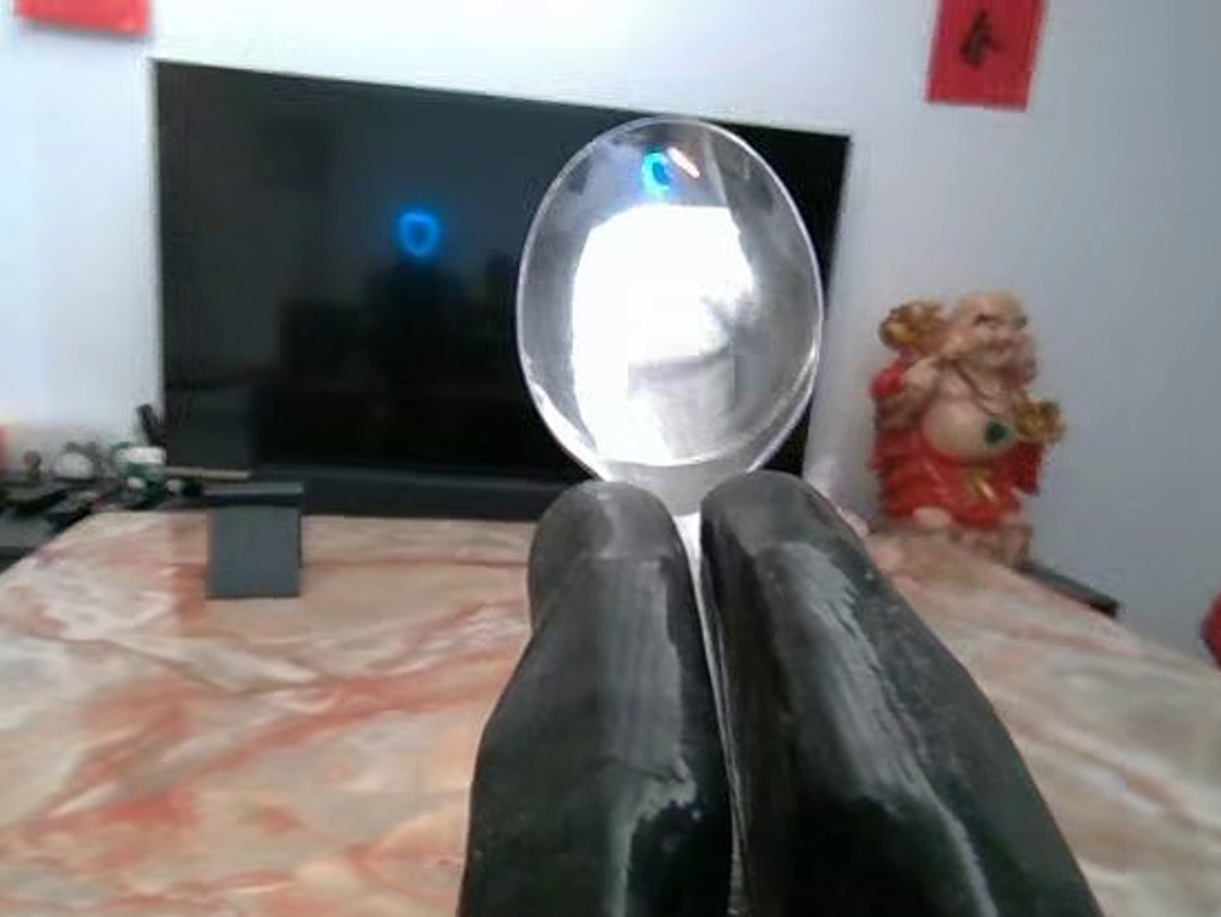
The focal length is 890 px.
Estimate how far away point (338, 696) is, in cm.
50.0
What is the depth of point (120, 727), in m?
0.451
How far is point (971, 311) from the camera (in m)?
1.458
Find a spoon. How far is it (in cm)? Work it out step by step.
Location: (673, 303)
Edges: (549, 190), (791, 431)
Size in the image = √((791 - 549)² + (431 - 190)²) = 342 px
Real size ≈ 4.7 cm
Depth = focal length · real size / size in the image = 890 · 4.7 / 342 = 12.2 cm
